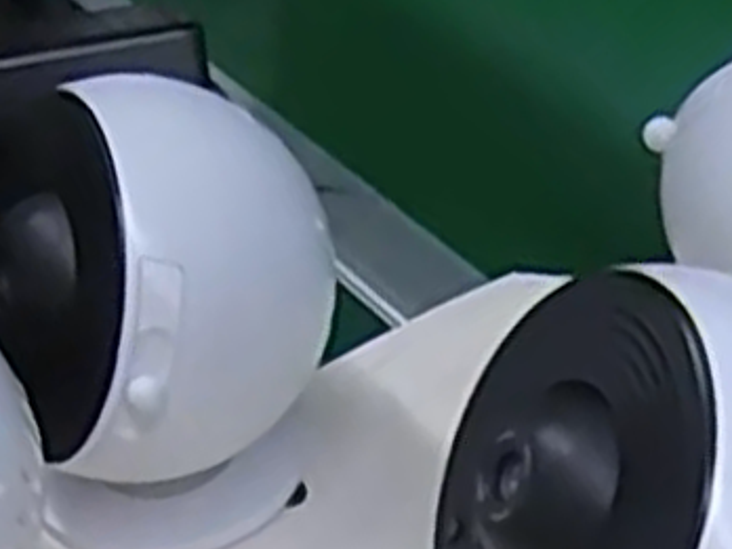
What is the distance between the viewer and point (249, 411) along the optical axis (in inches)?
14.51

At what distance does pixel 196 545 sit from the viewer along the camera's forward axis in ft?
1.307

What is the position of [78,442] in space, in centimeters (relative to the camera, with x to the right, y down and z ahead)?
(-7.3, 4.3, 35.3)

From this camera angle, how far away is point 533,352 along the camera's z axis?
328 mm

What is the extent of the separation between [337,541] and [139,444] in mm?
78

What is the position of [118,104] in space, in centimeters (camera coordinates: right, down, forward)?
(-6.3, -4.3, 36.1)

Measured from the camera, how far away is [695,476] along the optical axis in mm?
264

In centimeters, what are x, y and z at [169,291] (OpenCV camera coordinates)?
(-4.7, 0.4, 33.6)

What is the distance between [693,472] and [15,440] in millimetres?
149

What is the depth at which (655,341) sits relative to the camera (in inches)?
11.11

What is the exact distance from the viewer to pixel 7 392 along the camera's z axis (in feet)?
1.049

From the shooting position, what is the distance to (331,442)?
16.77 inches

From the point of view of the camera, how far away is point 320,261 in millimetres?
373

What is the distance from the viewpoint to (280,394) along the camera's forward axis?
0.376 m
